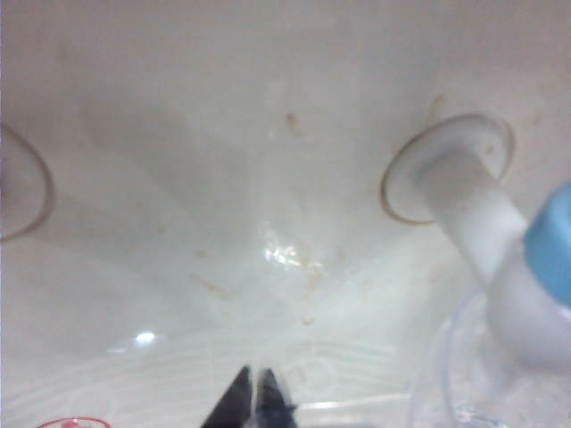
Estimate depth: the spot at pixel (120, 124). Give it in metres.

0.074 meters.

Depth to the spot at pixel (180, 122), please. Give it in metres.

0.076 meters.

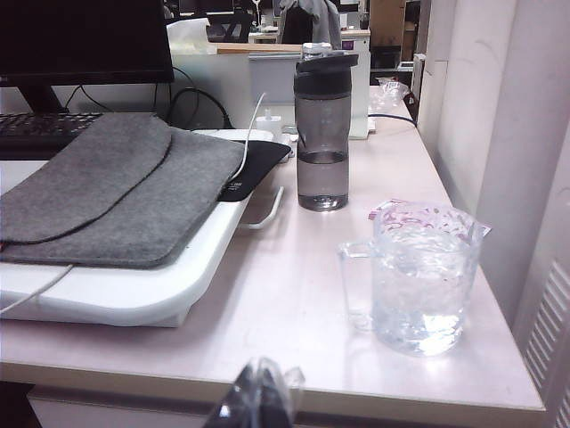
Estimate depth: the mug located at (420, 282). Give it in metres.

0.278 meters.

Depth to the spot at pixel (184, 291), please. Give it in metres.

0.307 meters.

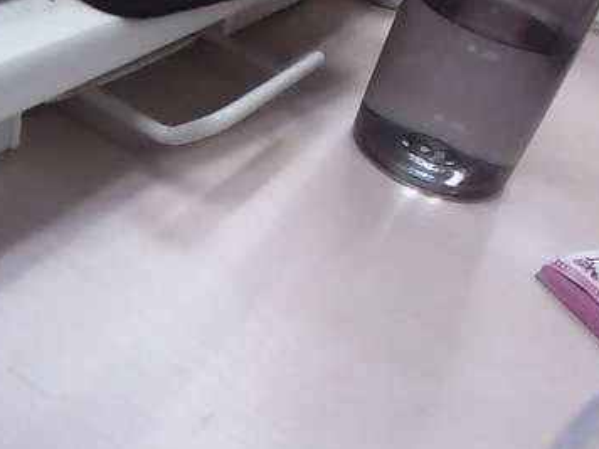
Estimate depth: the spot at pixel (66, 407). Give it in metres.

0.182 meters.

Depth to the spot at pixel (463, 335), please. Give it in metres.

0.249 meters.

